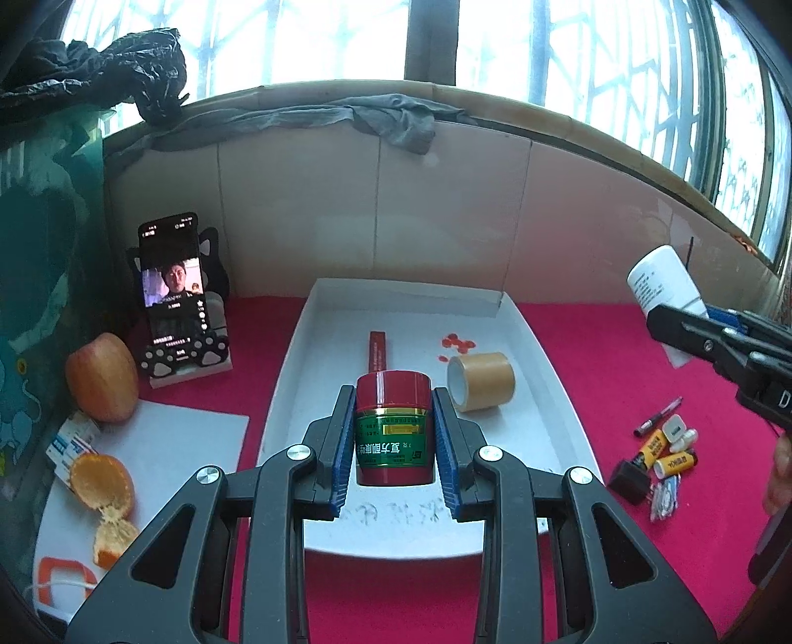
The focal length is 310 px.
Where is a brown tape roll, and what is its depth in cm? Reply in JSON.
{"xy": [482, 382], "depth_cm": 25.0}
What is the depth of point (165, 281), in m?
0.254
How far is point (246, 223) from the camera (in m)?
0.338
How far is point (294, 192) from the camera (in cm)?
32.6
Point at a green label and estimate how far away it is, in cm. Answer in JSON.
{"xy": [392, 429], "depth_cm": 9.7}
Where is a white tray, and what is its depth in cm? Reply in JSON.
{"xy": [289, 377], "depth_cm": 25.9}
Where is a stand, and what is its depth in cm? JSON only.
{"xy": [218, 317], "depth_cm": 31.8}
